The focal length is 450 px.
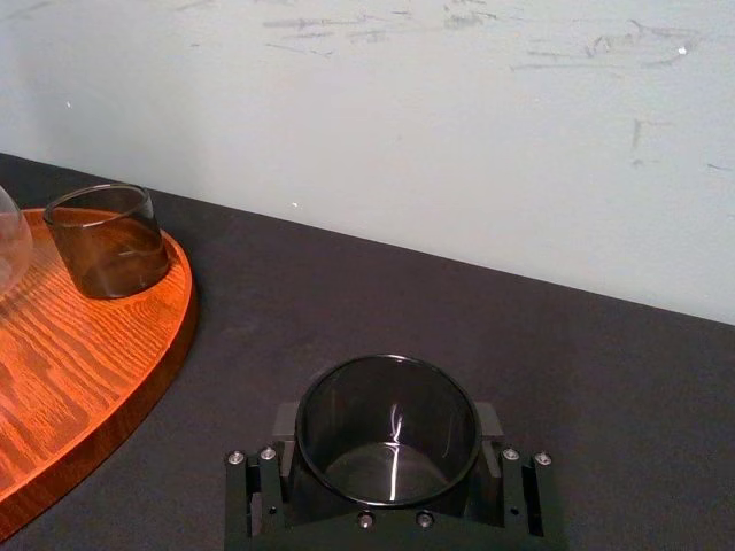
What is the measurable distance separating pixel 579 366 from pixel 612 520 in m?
0.09

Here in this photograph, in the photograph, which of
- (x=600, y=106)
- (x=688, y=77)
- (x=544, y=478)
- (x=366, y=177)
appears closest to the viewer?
(x=544, y=478)

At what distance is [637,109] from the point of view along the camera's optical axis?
0.26 meters

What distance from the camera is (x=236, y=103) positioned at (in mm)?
391

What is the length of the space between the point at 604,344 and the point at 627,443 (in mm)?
74

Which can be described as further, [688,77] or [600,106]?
[600,106]

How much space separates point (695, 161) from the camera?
264 millimetres

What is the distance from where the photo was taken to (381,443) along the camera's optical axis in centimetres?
19.2

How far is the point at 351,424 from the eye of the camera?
188 mm

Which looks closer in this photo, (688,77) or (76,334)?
(688,77)

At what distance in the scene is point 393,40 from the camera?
1.004 ft

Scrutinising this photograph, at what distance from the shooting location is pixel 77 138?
0.52m

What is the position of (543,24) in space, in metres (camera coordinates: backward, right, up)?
(-0.263, 0.102, 0.152)

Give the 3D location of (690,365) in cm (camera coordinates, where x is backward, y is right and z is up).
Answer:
(-26.1, 18.7, -4.8)

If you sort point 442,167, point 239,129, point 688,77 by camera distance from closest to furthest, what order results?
point 688,77 → point 442,167 → point 239,129

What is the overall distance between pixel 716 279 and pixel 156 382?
1.140ft

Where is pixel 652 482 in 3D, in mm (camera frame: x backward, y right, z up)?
(-201, 127, -90)

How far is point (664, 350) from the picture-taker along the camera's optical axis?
272 millimetres

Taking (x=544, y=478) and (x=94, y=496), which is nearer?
(x=544, y=478)

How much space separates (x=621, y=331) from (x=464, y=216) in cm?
13.5

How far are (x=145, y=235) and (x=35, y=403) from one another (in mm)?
125

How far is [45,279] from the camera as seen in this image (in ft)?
1.13

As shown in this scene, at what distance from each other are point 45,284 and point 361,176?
0.26 metres
